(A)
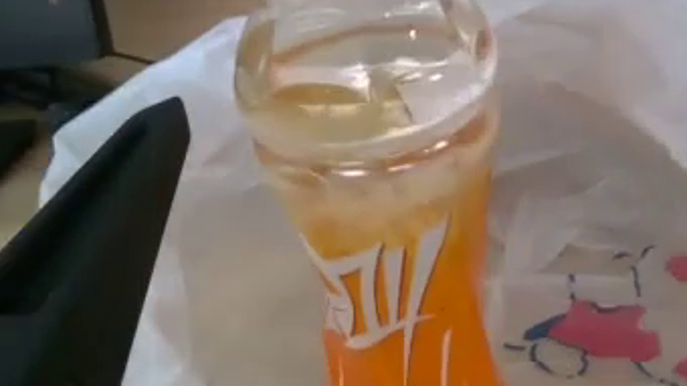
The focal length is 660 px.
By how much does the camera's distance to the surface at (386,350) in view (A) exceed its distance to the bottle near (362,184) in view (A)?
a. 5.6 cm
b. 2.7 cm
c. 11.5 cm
b
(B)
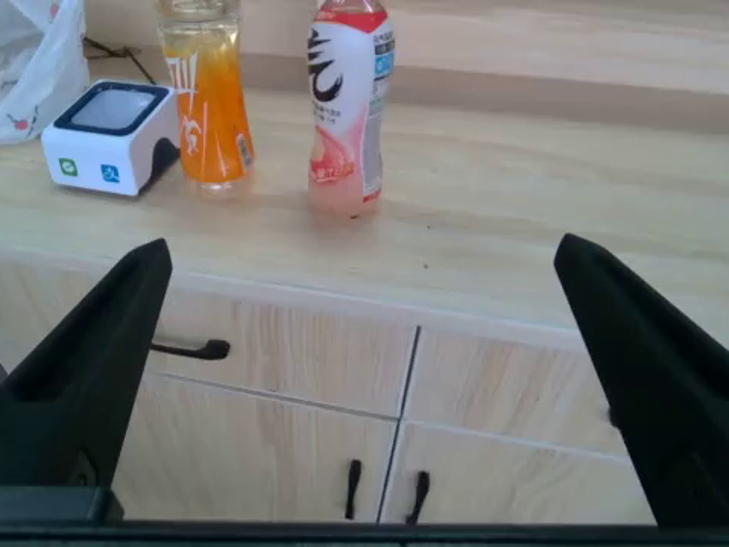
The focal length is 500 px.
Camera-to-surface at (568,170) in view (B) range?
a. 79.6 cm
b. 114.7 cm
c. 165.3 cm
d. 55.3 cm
d
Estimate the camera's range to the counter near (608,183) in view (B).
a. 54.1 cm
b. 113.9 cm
a
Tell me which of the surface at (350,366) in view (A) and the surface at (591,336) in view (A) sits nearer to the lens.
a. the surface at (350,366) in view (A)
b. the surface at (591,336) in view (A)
a
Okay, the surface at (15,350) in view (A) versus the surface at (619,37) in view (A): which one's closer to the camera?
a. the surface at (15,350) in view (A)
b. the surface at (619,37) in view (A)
a
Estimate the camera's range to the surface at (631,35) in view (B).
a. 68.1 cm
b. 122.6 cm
a
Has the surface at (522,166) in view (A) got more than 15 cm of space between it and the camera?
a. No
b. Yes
b
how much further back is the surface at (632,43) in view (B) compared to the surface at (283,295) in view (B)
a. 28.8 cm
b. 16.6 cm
a
